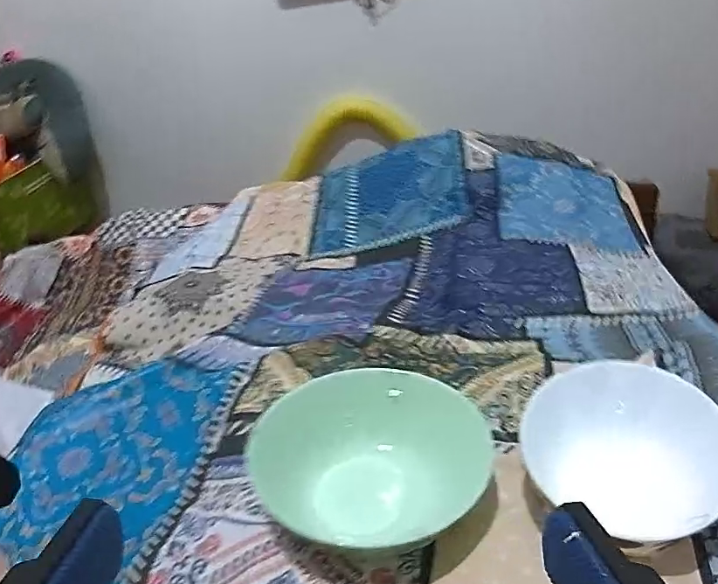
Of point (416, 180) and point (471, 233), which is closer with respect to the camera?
point (471, 233)

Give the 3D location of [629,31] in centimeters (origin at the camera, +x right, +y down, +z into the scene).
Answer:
(77.0, -76.9, 128.0)

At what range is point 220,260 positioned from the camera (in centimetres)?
80.0

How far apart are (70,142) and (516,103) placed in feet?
4.546

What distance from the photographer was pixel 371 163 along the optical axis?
2.865 ft

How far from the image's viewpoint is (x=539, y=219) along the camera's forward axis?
68.5 centimetres

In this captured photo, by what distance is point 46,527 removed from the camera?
33.2cm

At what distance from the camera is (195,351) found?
49.4cm

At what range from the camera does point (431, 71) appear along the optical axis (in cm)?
145.7

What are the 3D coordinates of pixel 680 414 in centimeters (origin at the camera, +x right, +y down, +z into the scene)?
(21.4, 7.3, 30.4)

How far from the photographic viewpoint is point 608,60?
4.395 ft

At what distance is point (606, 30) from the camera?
50.92 inches

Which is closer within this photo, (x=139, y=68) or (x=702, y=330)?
(x=702, y=330)

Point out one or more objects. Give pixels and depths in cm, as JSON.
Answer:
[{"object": "green bowl", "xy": [369, 458], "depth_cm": 35.4}, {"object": "white spotted bowl", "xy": [632, 452], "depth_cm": 31.8}]

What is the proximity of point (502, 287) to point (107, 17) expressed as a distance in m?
1.588

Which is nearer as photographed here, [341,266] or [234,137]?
[341,266]

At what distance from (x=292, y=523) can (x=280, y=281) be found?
0.462 meters

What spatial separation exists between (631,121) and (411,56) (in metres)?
0.674
